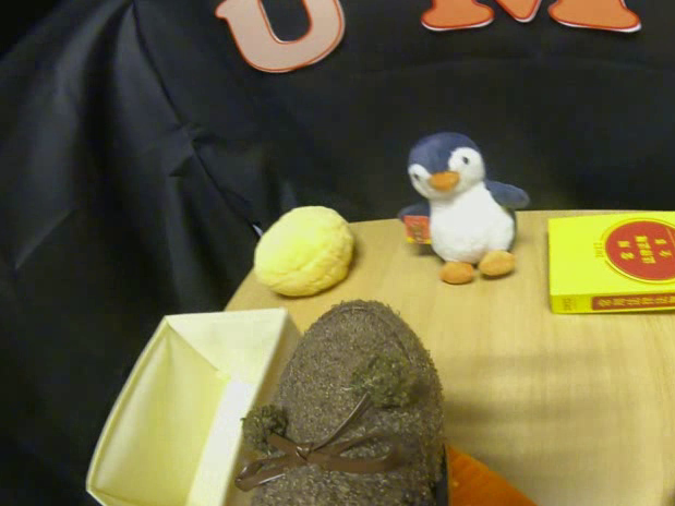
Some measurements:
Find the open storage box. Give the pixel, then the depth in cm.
x=157, y=440, 32.9 cm

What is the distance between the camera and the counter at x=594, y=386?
The camera is separated from the counter at x=594, y=386 by 27.5 cm.

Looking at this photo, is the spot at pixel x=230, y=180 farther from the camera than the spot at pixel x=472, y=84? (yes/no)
yes

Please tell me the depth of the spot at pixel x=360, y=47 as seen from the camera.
The camera depth at the spot at pixel x=360, y=47 is 58.3 cm.

